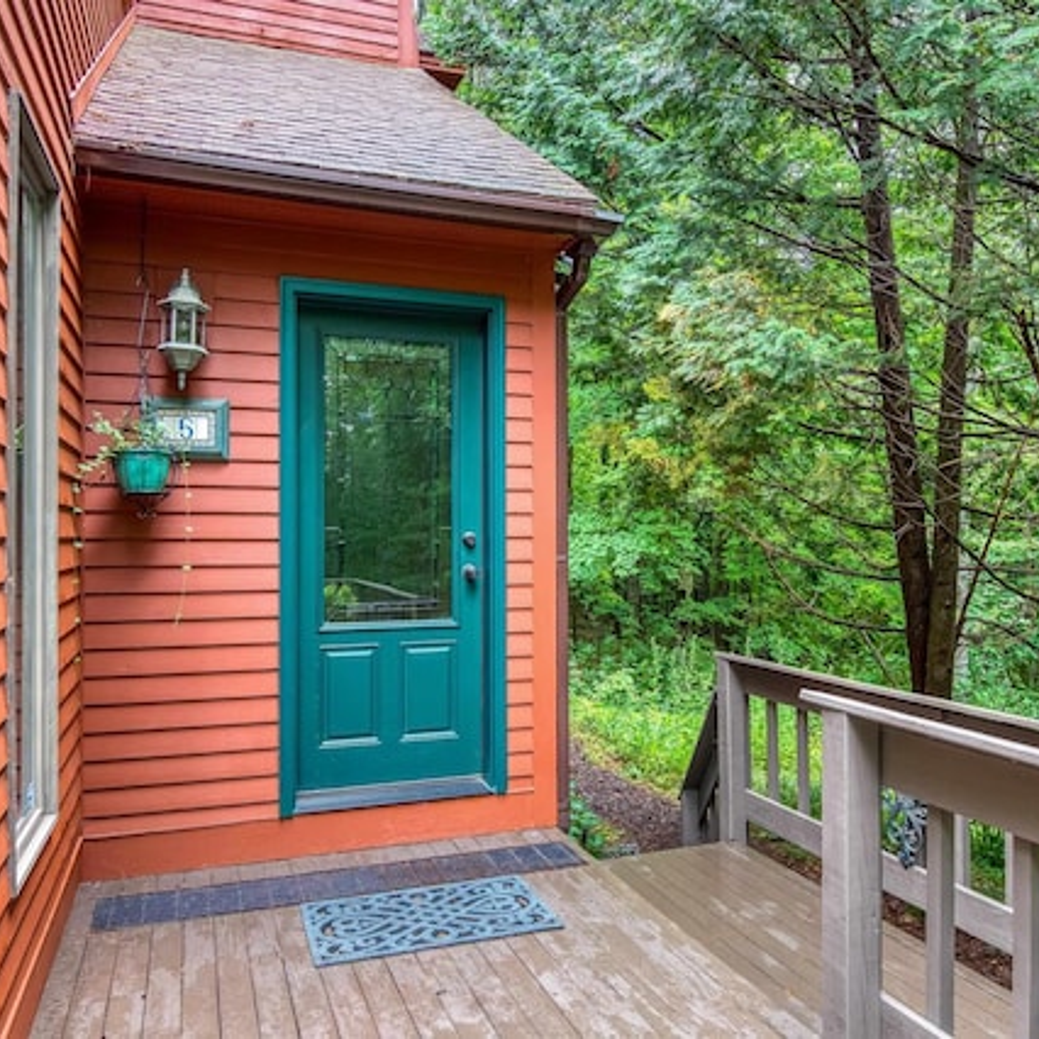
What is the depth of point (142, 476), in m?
3.020
